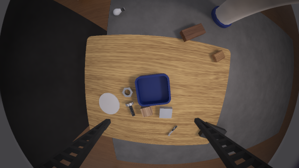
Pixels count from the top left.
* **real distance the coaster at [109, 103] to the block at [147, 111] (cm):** 14.4
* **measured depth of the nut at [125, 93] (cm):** 35.6
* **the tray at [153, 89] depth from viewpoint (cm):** 35.4
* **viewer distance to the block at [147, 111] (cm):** 33.8
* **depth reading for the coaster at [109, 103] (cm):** 37.2
